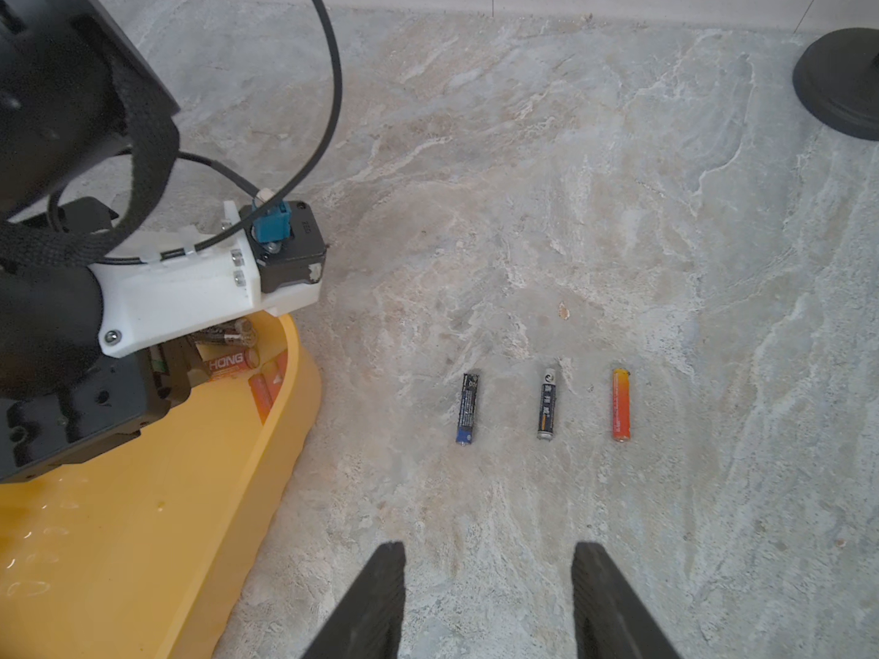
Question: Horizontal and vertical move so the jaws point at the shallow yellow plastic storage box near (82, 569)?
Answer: Move the gripper 24.2 centimetres left and 14.3 centimetres down.

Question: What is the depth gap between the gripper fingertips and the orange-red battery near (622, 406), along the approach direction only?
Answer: Still 15.0 centimetres.

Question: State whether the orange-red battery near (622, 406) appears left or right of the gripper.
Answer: Pretty sure it's right.

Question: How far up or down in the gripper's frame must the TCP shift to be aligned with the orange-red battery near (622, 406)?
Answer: The up/down move of the end effector in its own frame that lines it up with the orange-red battery near (622, 406) is 7.3 centimetres down.

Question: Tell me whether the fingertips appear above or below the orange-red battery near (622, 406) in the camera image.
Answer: The fingertips appear below the orange-red battery near (622, 406) in the camera image.

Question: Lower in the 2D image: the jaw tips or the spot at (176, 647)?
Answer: In the 2D image, the spot at (176, 647) appears lower than the jaw tips.

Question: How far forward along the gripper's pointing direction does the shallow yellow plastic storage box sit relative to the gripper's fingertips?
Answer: Looks like 9.3 centimetres.

